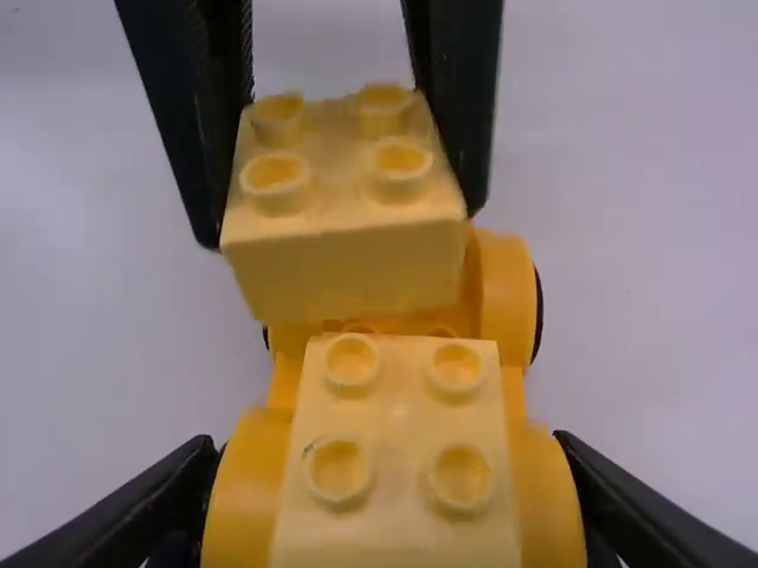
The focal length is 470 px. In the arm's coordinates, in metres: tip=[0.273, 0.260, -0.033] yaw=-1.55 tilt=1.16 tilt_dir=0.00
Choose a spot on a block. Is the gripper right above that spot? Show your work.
Block: at (398, 478)
Where the gripper would land: (383, 459)
Offset right in the picture ≈ 0.001 m
Offset up in the picture ≈ -0.014 m
Picture right, in the arm's axes = (cos(yaw), sin(yaw)) = (cos(-1.55), sin(-1.55)) = (0.021, -1.000)
Picture up, in the arm's axes = (-sin(yaw), cos(yaw)) = (1.000, 0.021)
Move = offset right * picture right + offset up * picture up = 0.001 * (0.021, -1.000) + (-0.014) * (1.000, 0.021) = (-0.014, -0.001) m
Goal = tip + move = (0.273, 0.260) + (-0.014, -0.001) = (0.259, 0.259) m
Distance to move = sqrt((-0.014)^2 + (-0.001)^2) = 0.014 m
Lined up (within 0.02 m)? 0.014 < 0.02, so yes
